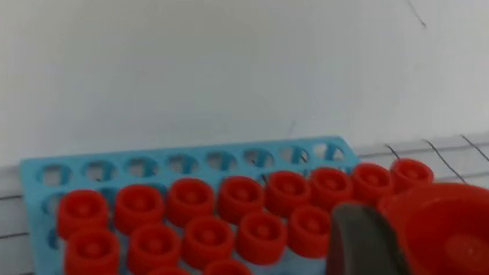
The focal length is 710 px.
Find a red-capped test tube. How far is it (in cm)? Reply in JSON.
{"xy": [208, 242], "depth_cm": 39.2}
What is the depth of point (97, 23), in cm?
51.8
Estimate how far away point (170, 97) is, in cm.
57.5
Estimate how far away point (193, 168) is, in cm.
54.4
